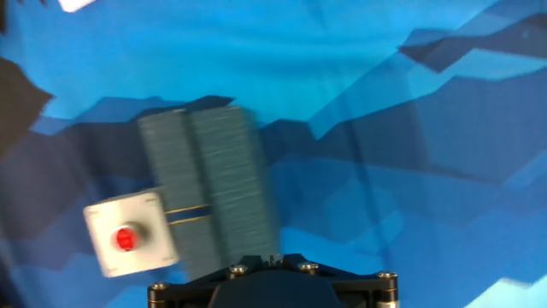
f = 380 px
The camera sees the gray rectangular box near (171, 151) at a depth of 280 millimeters.
